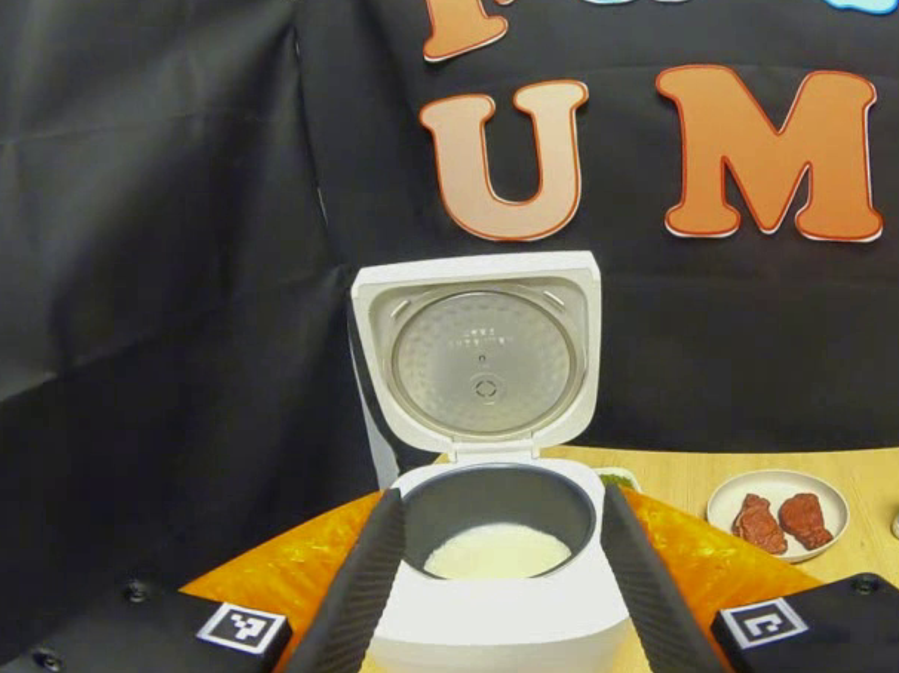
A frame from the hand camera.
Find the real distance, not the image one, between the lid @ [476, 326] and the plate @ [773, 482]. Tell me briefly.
Somewhere around 19.8 in.
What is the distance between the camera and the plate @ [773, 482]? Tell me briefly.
21.8 in.
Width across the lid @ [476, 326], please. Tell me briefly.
Looks like 9.3 in.
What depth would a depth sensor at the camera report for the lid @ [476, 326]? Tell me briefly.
The depth is 18.0 in.
